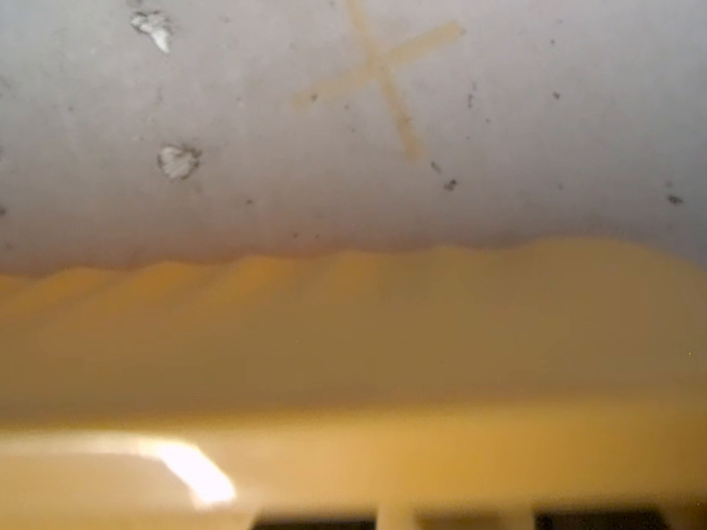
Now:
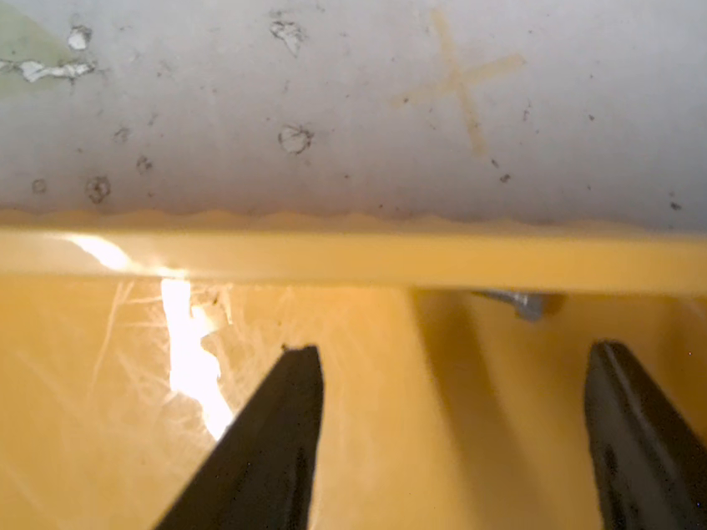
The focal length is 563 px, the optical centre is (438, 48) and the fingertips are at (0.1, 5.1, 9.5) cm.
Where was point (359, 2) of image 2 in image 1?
out of view
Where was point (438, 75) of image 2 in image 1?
[352, 60]
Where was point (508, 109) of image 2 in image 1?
[448, 96]
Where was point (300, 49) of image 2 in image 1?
[172, 45]
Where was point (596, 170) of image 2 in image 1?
[568, 163]
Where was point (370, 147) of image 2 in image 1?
[274, 162]
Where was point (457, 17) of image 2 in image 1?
out of view
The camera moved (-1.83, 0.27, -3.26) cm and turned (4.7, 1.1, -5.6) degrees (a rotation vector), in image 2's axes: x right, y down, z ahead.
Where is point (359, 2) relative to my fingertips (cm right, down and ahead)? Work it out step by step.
Same point in image 1: out of view, so can't triangulate
Estimated depth ≈ 13.6 cm
Right of the camera = (x - centre x) · depth / focal length = (359 - 438) · 13.6 / 563 = -1.9 cm
Down from the camera = (y - centre y) · depth / focal length = (2 - 48) · 13.6 / 563 = -1.1 cm
Offset = (right, down, depth) - fingertips = (-1.9, -1.1, 13.6) - (0.1, 5.1, 9.5) = (-2.0, -6.2, 4.1) cm
Between the fingers? no
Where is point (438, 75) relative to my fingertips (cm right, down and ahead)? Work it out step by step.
Same point in image 1: (352, 60)
Lens distortion: small
Corrected for the turn = (352, 60) rotated by (-4.7, -1.1, 5.6) degrees = (337, 97)
Shift in x = 337 - 438 = -101 px
Pixels from centre = 337 - 438 = -101 px
Depth = (focal length · move right - pixels from centre · move ahead) / shift = (563 · (-1.83) - (-101) · (-3.26)) / (-101) = (-1030.29 - 329.26) / (-101) = -1359.55 / (-101) = 13.5 cm
Right of the camera = (x - centre x) · depth / focal length = (438 - 438) · 13.5 / 563 = 0.0 cm
Down from the camera = (y - centre y) · depth / focal length = (75 - 48) · 13.5 / 563 = 0.6 cm
Offset = (right, down, depth) - fingertips = (0.0, 0.6, 13.5) - (0.1, 5.1, 9.5) = (-0.1, -4.5, 4.0) cm
Between the fingers? no
